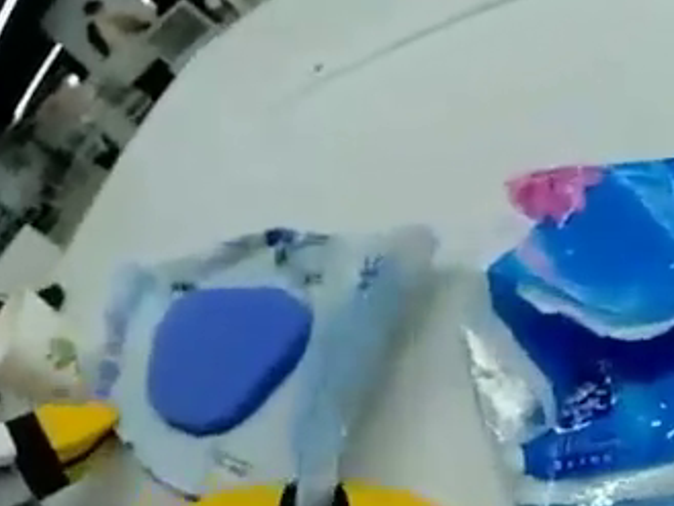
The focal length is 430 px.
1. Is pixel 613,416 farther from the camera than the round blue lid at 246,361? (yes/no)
No.
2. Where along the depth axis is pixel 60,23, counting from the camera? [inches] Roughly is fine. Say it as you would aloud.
One hundred forty-two inches.
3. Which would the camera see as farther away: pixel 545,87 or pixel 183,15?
Pixel 183,15.
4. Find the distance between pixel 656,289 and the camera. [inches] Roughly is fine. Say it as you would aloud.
Three inches.
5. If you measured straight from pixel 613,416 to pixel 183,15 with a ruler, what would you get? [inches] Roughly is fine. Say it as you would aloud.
One hundred fifteen inches.
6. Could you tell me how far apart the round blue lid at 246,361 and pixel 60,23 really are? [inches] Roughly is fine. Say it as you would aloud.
Two hundred eight inches.
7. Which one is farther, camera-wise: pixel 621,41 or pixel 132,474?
Pixel 132,474.
